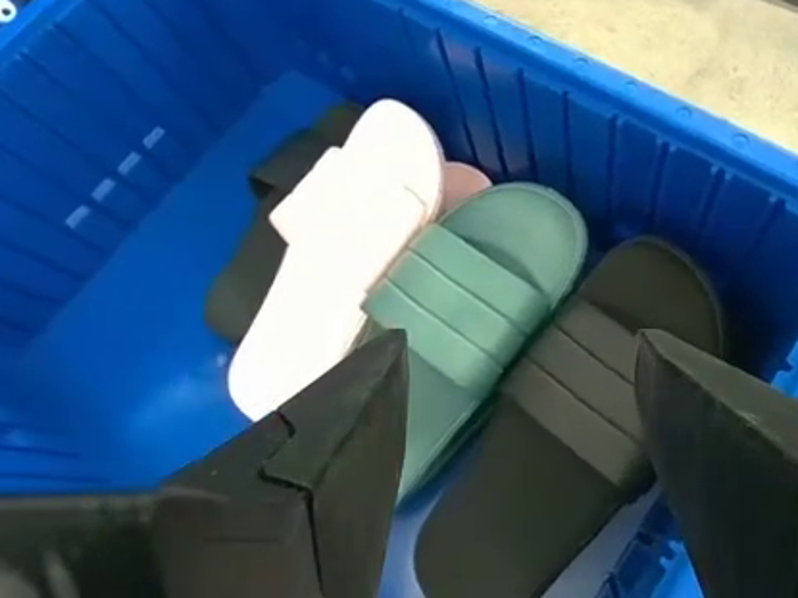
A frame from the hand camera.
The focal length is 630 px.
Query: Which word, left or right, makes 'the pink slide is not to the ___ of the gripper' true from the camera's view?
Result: Right
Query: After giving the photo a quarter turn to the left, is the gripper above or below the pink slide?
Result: Above
